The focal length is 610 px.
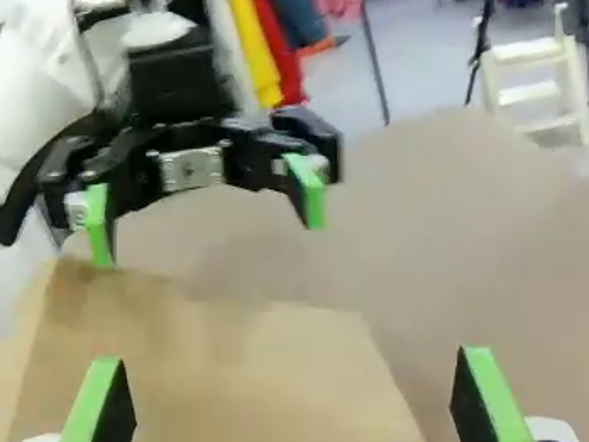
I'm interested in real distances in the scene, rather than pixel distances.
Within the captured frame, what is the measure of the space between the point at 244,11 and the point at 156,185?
54.82 inches

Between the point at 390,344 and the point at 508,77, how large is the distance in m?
2.508

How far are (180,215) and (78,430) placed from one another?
65.8 cm

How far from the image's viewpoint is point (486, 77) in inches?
94.95

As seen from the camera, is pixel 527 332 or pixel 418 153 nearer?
pixel 527 332

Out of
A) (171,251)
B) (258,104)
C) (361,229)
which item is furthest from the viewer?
(258,104)

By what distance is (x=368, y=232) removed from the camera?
603 mm

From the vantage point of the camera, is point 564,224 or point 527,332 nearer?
point 527,332

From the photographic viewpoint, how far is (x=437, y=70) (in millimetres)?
3708

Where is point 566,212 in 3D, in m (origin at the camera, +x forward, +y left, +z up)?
(0.536, -0.253, 0.006)

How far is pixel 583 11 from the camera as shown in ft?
8.056

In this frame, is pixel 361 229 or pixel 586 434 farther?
pixel 361 229

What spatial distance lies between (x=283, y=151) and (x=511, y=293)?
26.2 cm

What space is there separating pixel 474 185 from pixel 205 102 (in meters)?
0.382

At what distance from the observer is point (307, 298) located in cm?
53.7

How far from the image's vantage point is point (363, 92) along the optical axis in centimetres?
370.6

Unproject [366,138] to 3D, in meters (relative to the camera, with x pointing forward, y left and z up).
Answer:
(0.811, -0.096, 0.110)

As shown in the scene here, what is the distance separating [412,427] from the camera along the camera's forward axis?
0.930ft

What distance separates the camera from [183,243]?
690 millimetres

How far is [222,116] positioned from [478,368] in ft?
0.789

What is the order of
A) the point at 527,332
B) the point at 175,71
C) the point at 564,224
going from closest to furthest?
the point at 175,71, the point at 527,332, the point at 564,224

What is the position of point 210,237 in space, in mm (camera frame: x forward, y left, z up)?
(682, 93, -19)

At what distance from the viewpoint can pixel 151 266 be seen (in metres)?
0.663
